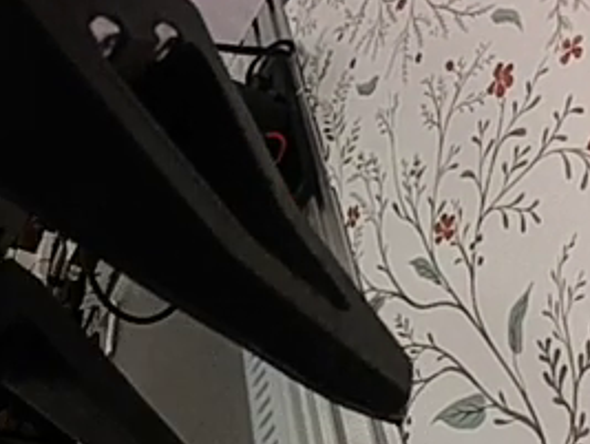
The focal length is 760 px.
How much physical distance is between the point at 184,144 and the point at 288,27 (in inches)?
21.85

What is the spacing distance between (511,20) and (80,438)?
11.90 inches

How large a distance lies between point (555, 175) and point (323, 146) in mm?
228

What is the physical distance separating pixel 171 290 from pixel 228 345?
1.529ft

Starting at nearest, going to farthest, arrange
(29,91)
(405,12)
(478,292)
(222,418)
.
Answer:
(29,91) < (478,292) < (405,12) < (222,418)

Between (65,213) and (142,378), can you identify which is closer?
(65,213)

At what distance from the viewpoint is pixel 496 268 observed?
12.32 inches

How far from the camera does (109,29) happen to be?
10.5cm

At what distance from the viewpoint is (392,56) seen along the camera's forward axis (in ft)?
1.501

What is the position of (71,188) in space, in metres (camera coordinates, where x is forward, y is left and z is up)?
(0.081, 0.025, 0.004)

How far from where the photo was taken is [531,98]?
1.072 feet

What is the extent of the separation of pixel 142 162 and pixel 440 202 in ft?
0.972

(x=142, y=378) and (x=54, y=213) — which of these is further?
(x=142, y=378)

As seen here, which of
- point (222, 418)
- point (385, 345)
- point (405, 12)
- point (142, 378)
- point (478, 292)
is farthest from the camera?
point (142, 378)

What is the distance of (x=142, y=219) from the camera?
0.274 feet

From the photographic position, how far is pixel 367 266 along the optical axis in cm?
40.8

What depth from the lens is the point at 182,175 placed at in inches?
3.38

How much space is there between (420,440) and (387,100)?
0.693 ft

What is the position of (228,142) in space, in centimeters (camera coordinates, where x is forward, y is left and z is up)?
(11.9, 1.1, 1.3)

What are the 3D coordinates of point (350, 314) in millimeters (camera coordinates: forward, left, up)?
(103, -8, -13)

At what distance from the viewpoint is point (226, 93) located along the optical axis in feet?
0.394

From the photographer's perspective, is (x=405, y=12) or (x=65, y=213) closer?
(x=65, y=213)

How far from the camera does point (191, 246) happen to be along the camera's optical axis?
3.38 inches
